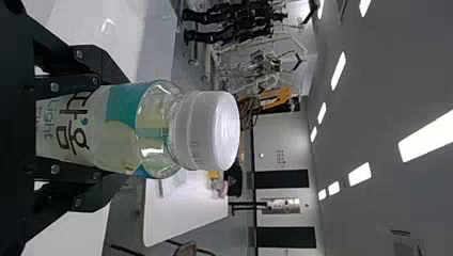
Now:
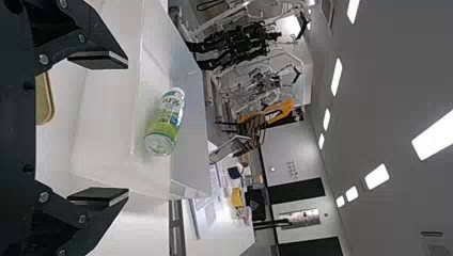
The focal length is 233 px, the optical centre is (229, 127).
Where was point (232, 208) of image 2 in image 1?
[207, 179]
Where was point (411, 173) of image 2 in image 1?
[393, 174]
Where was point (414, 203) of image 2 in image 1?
[389, 202]
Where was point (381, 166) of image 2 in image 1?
[366, 165]
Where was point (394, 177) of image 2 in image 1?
[376, 176]
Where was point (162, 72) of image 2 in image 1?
[135, 12]
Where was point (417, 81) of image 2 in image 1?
[415, 84]
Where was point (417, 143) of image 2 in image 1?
[402, 145]
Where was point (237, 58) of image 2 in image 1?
[239, 34]
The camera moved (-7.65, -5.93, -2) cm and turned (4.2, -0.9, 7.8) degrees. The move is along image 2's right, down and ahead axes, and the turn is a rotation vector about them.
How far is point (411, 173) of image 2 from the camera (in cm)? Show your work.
In image 1: (393, 174)
Lens distortion: small
Without the rotation = (393, 174) rotated by (-4.2, 0.9, -7.8) degrees = (407, 169)
Parallax in x = 407 - 411 = -4 px, too small to triangulate
Estimated depth ≈ 315.9 cm
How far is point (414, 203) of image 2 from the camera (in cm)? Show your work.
In image 1: (389, 202)
Lens distortion: small
Without the rotation = (389, 202) rotated by (-4.2, 0.9, -7.8) degrees = (409, 199)
Parallax in x = 409 - 414 = -5 px, too small to triangulate
Estimated depth ≈ 321.6 cm
